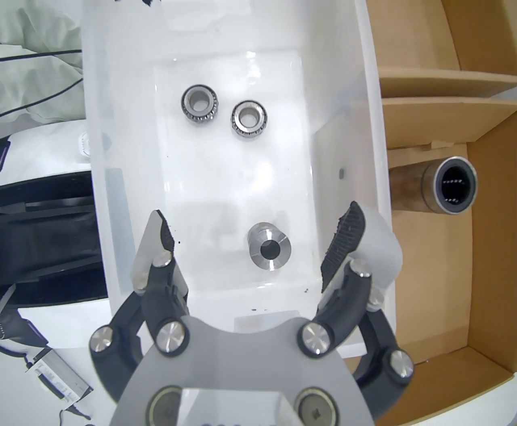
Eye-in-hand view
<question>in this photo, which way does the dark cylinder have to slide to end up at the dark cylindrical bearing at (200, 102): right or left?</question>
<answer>left</answer>
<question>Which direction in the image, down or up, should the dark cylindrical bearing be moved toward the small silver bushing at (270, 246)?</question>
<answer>down</answer>
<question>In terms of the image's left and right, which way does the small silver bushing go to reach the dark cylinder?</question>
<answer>right</answer>
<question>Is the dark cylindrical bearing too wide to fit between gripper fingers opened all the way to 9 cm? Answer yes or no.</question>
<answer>no</answer>
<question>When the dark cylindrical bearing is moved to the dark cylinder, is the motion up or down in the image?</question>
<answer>down</answer>
